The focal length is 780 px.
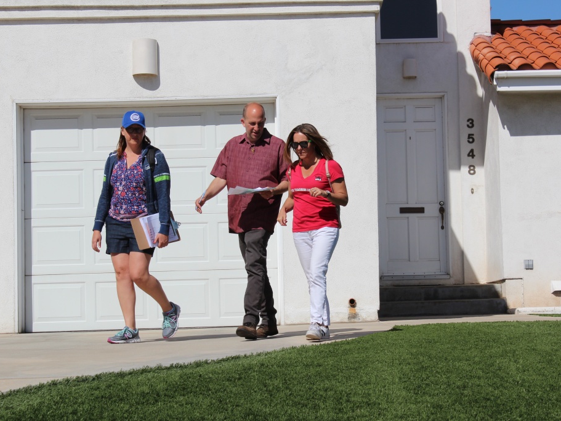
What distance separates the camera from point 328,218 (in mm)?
6282

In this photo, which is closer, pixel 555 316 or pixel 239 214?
pixel 239 214

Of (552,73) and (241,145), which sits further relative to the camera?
(552,73)

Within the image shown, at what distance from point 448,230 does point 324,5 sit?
368cm

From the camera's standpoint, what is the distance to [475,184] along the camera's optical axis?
10.6 meters

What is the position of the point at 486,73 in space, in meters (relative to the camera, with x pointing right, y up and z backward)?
(2.54, 1.68, -9.60)

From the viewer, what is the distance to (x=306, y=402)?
419 cm

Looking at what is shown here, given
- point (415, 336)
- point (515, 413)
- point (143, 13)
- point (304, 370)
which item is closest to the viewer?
point (515, 413)

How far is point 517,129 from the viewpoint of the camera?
9.82 metres

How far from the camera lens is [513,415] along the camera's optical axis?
13.0 ft

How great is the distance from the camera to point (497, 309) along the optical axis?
31.7 feet

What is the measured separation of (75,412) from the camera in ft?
13.1

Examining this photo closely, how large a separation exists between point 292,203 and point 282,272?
2.22 metres

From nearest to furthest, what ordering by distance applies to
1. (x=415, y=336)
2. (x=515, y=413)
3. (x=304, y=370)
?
(x=515, y=413), (x=304, y=370), (x=415, y=336)

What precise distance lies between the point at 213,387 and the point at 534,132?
6.76 m

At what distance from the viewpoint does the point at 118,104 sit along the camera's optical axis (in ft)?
28.7

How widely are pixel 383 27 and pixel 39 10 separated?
4734 mm

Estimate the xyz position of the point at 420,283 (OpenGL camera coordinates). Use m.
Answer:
(1.88, -0.99, -10.48)

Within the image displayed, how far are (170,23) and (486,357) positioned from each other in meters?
5.30

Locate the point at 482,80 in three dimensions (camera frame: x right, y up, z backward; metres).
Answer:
(2.73, 1.76, -10.54)

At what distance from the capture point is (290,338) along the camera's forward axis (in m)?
6.62

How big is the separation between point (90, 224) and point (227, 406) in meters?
5.05

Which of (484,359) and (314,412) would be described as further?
(484,359)
